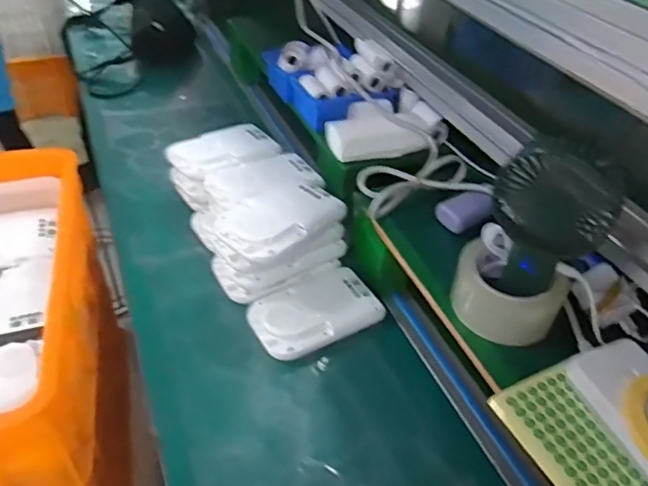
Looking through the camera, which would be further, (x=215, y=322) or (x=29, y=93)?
(x=29, y=93)

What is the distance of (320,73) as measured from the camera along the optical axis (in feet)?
2.651

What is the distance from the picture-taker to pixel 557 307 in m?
0.504

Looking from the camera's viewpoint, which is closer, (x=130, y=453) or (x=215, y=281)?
(x=215, y=281)

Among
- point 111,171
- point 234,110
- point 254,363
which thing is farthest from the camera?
point 234,110

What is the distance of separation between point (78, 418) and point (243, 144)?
1.393 ft

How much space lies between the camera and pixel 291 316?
650 millimetres

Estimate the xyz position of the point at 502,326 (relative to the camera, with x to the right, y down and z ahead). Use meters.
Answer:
(0.176, 0.083, 0.522)

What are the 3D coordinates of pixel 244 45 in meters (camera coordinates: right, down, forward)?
(-0.165, -0.413, 1.147)

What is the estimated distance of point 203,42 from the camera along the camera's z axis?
129.5 centimetres

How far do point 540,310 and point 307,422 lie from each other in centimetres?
26.6

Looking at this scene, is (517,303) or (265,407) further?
(265,407)

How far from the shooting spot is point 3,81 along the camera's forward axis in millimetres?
903

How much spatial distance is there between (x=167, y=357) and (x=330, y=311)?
0.191 m

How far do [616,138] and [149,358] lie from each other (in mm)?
781

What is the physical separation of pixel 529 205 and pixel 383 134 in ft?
1.085

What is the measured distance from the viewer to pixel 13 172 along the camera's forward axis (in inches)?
33.00

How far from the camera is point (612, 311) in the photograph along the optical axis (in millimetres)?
523

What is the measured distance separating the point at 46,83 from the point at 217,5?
0.673 m

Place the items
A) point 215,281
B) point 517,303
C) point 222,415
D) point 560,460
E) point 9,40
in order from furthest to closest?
point 9,40 > point 215,281 > point 222,415 > point 517,303 > point 560,460

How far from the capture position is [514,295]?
50.9cm

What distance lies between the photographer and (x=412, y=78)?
31.30 inches

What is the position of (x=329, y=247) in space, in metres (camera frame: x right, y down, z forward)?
(0.008, 0.006, 0.715)
